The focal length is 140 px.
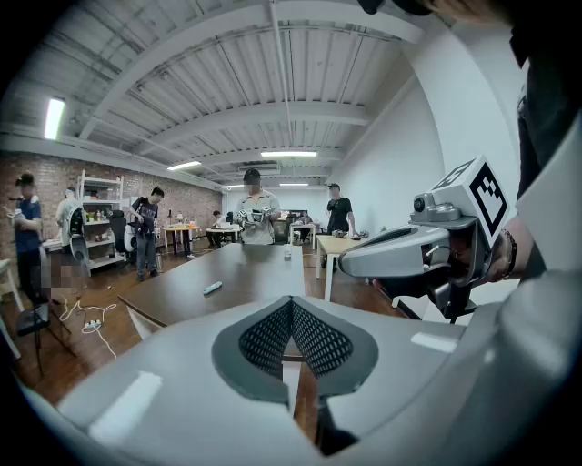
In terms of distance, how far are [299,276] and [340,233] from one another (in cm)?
150.8

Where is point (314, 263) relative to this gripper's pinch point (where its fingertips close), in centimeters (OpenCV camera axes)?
(49.5, 66.0, 289.9)

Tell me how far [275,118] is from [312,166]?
334.7cm

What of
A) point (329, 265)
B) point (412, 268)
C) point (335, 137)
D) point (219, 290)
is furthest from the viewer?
point (335, 137)

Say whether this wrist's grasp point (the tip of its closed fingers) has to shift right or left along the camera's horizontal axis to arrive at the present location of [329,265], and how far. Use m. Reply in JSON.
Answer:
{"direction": "right", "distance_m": 0.376}

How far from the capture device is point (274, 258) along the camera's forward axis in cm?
100.4

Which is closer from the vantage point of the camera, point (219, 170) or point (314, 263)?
point (314, 263)

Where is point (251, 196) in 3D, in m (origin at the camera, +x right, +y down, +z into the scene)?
(-0.463, -0.410, 1.518)

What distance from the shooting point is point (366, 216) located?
245.7 centimetres

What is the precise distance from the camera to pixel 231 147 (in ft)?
11.076

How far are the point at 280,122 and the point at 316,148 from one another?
151.1cm

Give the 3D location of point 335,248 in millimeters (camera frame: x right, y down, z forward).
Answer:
(451, 170, 1386)

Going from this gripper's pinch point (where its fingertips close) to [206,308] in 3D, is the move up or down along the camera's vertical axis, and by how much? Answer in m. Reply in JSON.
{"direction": "down", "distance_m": 0.226}

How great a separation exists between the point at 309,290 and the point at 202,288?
5.295ft

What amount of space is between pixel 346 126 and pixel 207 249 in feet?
16.342

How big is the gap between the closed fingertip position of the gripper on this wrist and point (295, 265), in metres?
0.792

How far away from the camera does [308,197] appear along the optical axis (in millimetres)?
5371

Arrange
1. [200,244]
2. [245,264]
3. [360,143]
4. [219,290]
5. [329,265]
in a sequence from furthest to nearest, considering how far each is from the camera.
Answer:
[200,244], [360,143], [329,265], [245,264], [219,290]

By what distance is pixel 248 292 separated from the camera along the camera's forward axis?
1.794ft

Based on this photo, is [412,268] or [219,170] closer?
[412,268]

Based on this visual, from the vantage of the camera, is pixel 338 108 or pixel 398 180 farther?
pixel 338 108

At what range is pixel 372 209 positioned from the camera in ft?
7.279

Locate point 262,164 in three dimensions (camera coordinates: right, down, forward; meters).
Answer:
(-1.062, -2.444, 4.622)

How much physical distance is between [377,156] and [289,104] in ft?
5.542

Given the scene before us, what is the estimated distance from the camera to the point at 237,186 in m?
5.482

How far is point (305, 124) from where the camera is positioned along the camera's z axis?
2473 mm

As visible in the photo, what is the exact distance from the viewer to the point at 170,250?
341.7 centimetres
